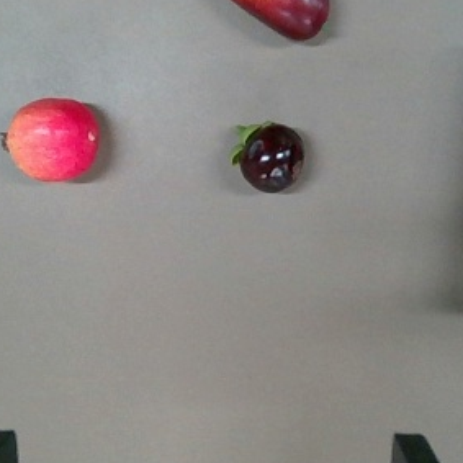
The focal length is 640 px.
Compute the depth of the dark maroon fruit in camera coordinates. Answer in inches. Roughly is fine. 22
